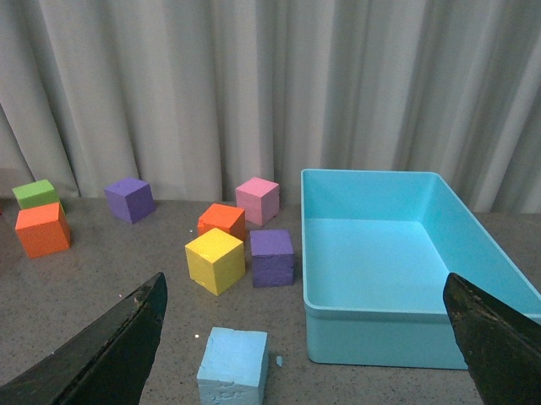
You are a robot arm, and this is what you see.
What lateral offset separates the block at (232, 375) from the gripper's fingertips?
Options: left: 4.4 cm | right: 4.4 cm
left: 4.4 cm

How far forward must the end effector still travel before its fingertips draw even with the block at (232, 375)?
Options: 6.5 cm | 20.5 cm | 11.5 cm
11.5 cm

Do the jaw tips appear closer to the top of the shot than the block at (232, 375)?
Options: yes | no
yes

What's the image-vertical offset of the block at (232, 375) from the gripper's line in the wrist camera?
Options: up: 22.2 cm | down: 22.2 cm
down: 22.2 cm

